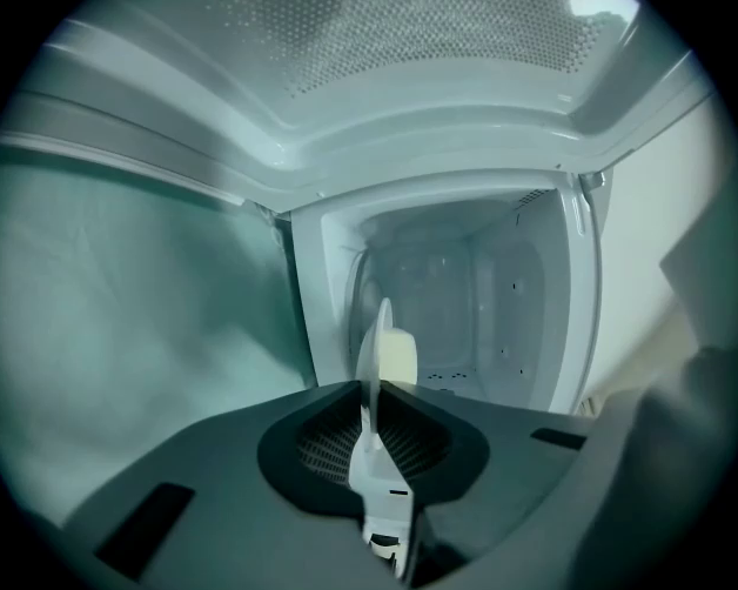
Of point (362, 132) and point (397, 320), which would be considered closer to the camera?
point (362, 132)

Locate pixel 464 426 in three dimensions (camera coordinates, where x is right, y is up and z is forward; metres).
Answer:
(0.031, -0.043, 0.046)

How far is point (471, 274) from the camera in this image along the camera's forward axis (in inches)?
12.66

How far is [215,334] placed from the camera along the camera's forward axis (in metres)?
0.085

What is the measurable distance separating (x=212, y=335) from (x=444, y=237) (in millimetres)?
353

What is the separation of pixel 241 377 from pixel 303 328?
0.244 feet

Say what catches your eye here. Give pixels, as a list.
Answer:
- plate (376, 347)
- bun (400, 355)

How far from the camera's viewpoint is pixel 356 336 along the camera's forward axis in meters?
0.158

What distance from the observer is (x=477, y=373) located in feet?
1.030

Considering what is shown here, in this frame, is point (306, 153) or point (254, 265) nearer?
point (306, 153)

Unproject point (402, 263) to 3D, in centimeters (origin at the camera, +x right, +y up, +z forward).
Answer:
(6.8, 6.3, 35.1)

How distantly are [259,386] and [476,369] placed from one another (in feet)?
1.256

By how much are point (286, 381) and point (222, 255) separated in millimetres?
109

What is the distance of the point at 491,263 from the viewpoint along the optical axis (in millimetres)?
250

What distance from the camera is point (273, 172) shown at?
7.4 centimetres

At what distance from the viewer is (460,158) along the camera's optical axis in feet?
0.246

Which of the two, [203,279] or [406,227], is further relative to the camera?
[406,227]

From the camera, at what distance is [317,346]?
14.2 centimetres
